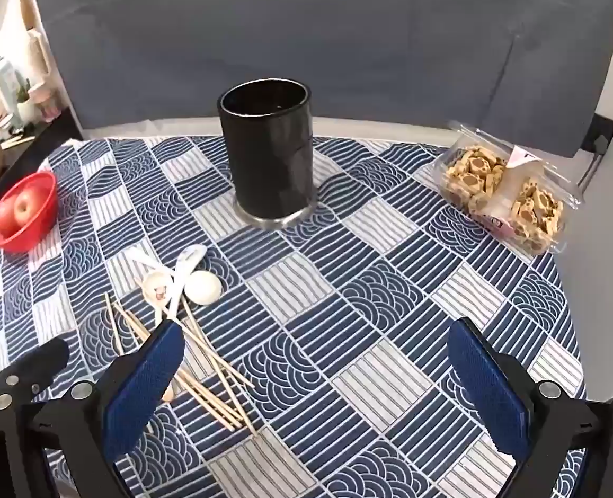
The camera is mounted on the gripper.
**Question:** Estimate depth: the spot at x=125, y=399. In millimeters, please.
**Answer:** approx. 72 mm

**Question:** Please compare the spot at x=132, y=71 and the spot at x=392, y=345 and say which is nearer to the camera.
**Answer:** the spot at x=392, y=345

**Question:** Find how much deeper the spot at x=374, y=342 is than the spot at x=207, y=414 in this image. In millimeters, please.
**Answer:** approx. 43 mm

